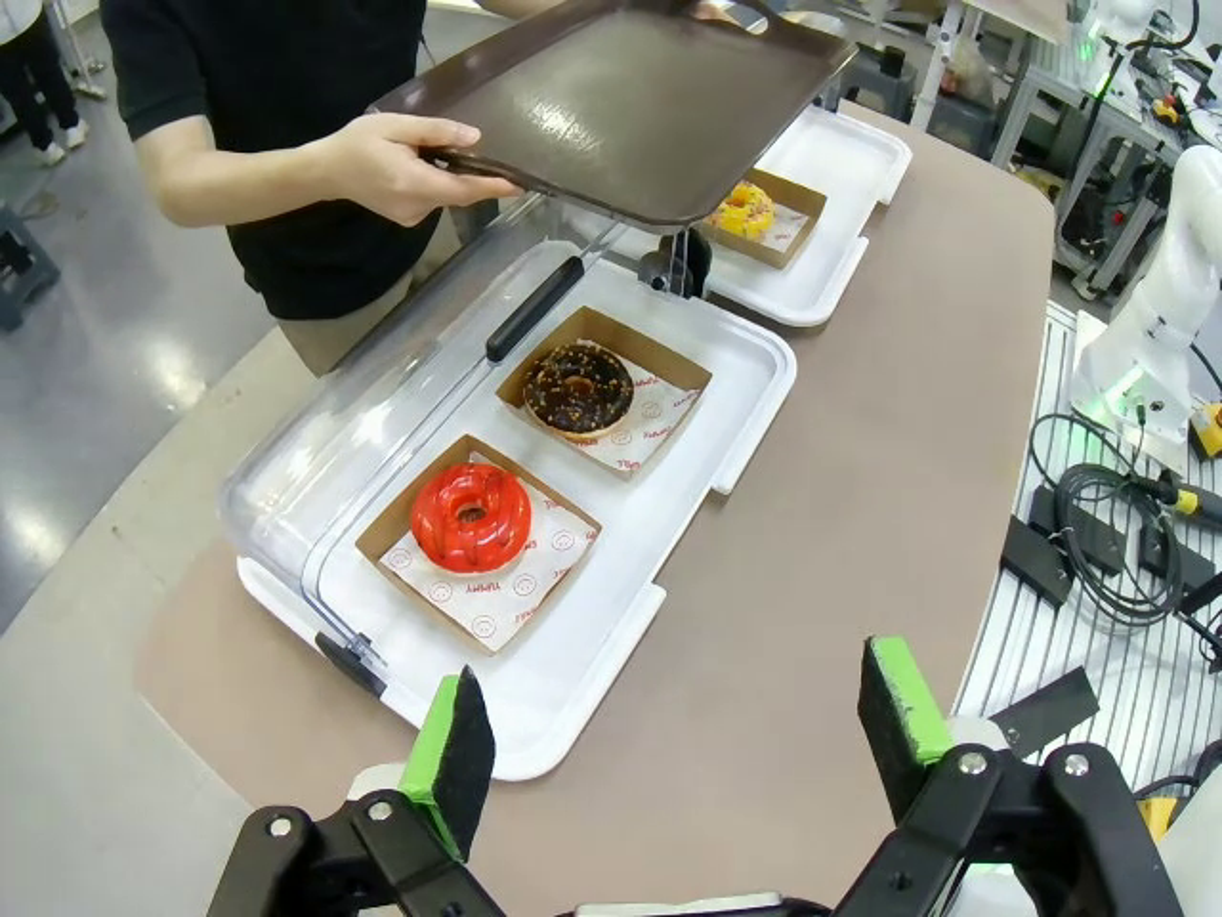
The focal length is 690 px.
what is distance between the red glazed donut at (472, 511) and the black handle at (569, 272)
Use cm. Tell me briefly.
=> That's roughly 19.9 cm.
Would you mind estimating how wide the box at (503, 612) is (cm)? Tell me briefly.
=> Maybe 13.9 cm.
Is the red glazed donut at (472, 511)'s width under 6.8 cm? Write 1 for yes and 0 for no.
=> 0
